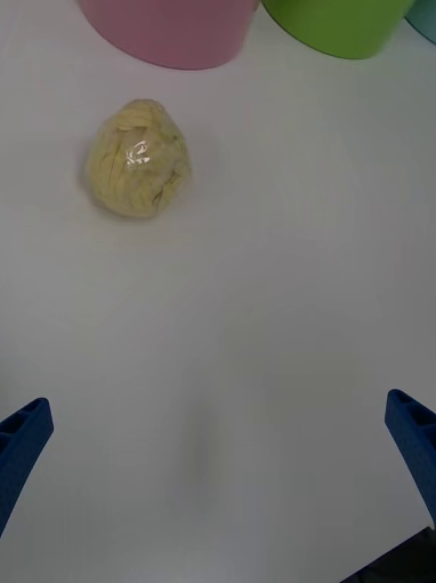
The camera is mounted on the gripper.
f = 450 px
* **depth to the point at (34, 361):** 235 millimeters
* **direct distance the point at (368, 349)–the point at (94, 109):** 258 millimeters
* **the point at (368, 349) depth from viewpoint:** 293 millimeters
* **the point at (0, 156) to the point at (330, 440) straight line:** 270 millimeters
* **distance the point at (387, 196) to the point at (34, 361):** 293 millimeters
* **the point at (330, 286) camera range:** 307 millimeters
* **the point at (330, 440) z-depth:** 259 millimeters
